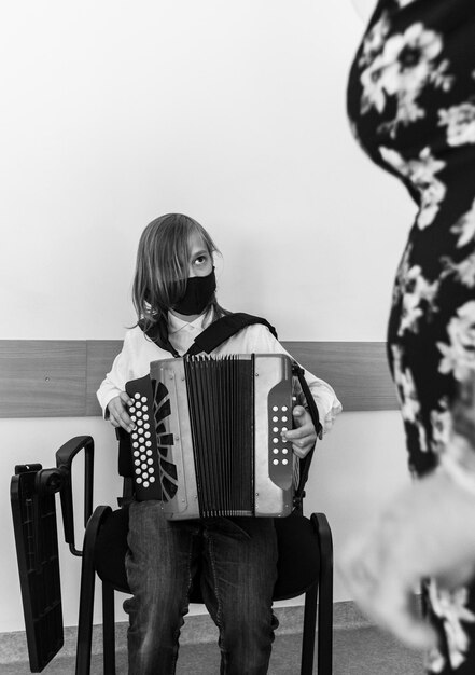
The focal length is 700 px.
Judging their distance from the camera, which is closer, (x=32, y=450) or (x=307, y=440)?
(x=307, y=440)

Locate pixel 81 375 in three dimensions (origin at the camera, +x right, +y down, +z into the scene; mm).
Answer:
(-457, 112, 2035)

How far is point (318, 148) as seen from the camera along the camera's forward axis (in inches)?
88.3

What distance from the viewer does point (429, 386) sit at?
52 cm

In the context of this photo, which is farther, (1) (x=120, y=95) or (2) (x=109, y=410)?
(1) (x=120, y=95)

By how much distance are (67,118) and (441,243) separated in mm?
1727

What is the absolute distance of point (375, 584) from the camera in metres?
0.43

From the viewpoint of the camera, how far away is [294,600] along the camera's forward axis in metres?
2.21

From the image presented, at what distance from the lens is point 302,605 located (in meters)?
2.23

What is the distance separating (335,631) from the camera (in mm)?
2256

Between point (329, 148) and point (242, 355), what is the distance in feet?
3.30

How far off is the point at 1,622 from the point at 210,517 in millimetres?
872

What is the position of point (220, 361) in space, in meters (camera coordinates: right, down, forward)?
(-0.04, 0.05, 1.54)

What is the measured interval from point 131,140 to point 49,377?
74 cm

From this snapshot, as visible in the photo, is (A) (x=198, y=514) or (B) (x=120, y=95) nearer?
(A) (x=198, y=514)

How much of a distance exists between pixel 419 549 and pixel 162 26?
6.52 feet

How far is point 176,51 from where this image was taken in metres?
2.09

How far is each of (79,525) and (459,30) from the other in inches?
72.7

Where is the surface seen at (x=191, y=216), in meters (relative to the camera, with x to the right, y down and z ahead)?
(-0.14, -0.37, 2.12)

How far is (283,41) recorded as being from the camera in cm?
219

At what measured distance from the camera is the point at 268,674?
6.40 feet
